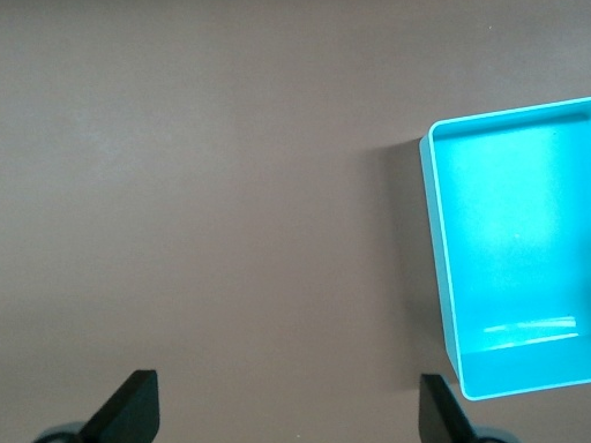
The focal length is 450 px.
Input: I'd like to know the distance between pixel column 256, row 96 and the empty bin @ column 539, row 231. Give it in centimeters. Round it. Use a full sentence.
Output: The actual distance between pixel column 256, row 96 and the empty bin @ column 539, row 231 is close to 41 centimeters.
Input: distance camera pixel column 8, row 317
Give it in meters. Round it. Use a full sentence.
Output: The range from the camera to pixel column 8, row 317 is 0.64 meters.
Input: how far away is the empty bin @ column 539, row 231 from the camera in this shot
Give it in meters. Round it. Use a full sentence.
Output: The empty bin @ column 539, row 231 lies at roughly 0.57 meters from the camera.
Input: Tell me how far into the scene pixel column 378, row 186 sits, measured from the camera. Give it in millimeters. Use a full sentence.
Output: In camera coordinates, pixel column 378, row 186 has a depth of 584 millimeters.
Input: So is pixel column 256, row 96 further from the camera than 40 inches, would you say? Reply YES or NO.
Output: NO
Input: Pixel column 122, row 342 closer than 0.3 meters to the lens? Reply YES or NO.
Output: NO
